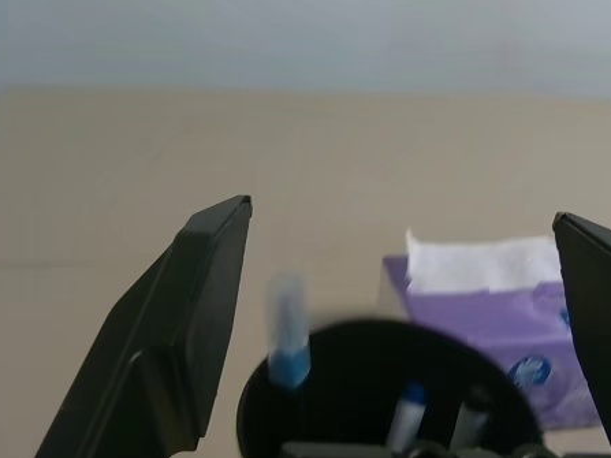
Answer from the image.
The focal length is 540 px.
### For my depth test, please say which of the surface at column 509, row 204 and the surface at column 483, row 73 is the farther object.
the surface at column 483, row 73

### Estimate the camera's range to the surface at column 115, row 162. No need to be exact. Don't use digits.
five hundred eighty-two millimetres

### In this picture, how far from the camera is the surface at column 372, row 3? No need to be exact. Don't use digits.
nine hundred thirty-nine millimetres

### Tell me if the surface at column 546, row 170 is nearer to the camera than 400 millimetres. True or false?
false

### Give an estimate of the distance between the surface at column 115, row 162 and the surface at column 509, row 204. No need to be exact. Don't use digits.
four hundred eight millimetres

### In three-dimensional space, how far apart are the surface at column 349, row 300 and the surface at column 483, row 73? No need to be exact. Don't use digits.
eight hundred eight millimetres

